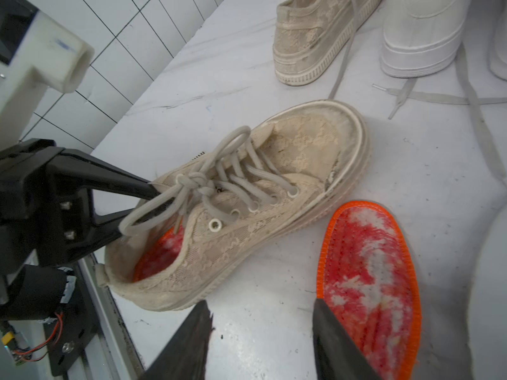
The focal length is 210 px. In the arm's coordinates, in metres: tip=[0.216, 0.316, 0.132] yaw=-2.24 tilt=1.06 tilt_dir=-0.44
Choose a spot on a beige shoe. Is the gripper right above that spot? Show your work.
Beige shoe: pixel (261, 203)
Where the gripper would land: (311, 321)
Gap right in the picture ≈ -0.015 m
Gap up in the picture ≈ 0.070 m
Picture right, in the arm's axes = (cos(yaw), sin(yaw)) = (cos(-2.24), sin(-2.24)) = (-0.620, -0.784)
Picture up, in the arm's axes = (-sin(yaw), cos(yaw)) = (0.784, -0.620)
Move = gap right * picture right + gap up * picture up = -0.015 * (-0.620, -0.784) + 0.070 * (0.784, -0.620) = (0.064, -0.032) m
Goal = tip + move = (0.216, 0.316) + (0.064, -0.032) = (0.280, 0.284) m
Length of the move = sqrt(0.064^2 + (-0.032)^2) = 0.072 m
Lined up (within 0.02 m)? 0.072 >= 0.02, so no
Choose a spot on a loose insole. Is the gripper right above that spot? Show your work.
Loose insole: pixel (369, 273)
Where the gripper would land: (311, 321)
Gap right in the picture ≈ 0.054 m
Gap up in the picture ≈ 0.032 m
Picture right, in the arm's axes = (cos(yaw), sin(yaw)) = (cos(-2.24), sin(-2.24)) = (-0.620, -0.784)
Picture up, in the arm's axes = (-sin(yaw), cos(yaw)) = (0.784, -0.620)
Move = gap right * picture right + gap up * picture up = 0.054 * (-0.620, -0.784) + 0.032 * (0.784, -0.620) = (-0.008, -0.062) m
Goal = tip + move = (0.216, 0.316) + (-0.008, -0.062) = (0.208, 0.254) m
Length of the move = sqrt((-0.008)^2 + (-0.062)^2) = 0.063 m
Lined up (within 0.02 m)? 0.063 >= 0.02, so no
